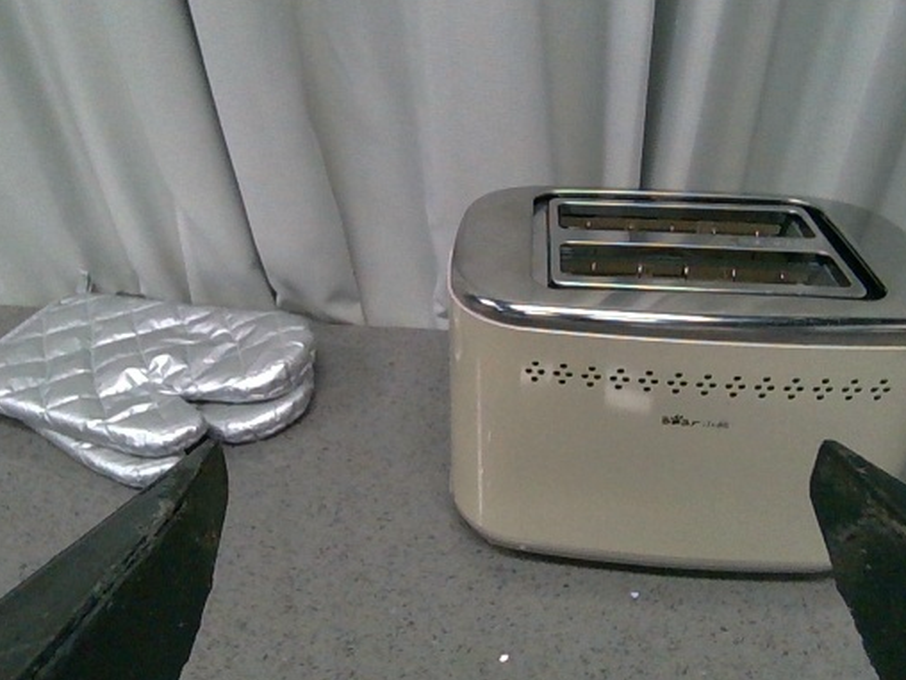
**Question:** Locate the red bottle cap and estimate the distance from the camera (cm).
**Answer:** I can't spot any red bottle cap.

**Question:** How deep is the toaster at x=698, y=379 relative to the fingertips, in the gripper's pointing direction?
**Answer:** I'd say 19.0 centimetres.

